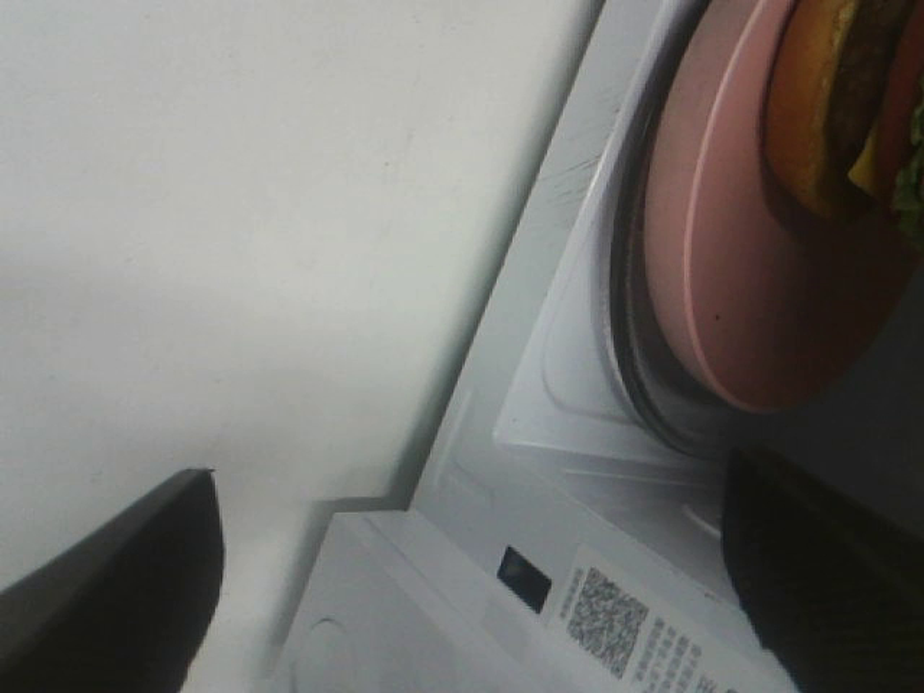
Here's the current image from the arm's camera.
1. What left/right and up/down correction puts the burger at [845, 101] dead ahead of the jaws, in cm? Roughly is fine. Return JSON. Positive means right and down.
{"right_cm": 15, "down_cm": -5}
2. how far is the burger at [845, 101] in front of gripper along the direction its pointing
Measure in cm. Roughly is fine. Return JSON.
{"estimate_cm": 18}
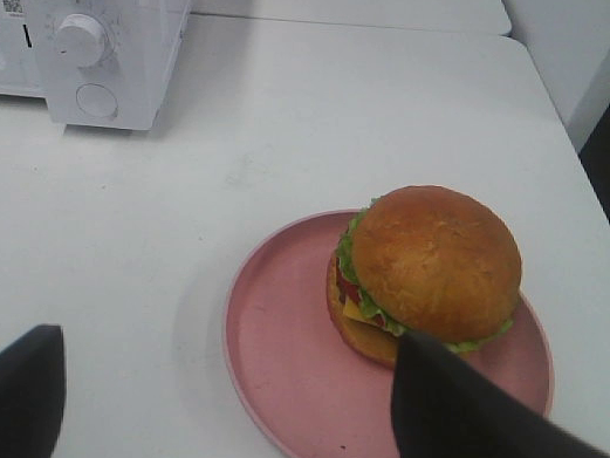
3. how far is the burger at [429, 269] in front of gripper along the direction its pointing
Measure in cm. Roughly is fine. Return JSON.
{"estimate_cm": 19}
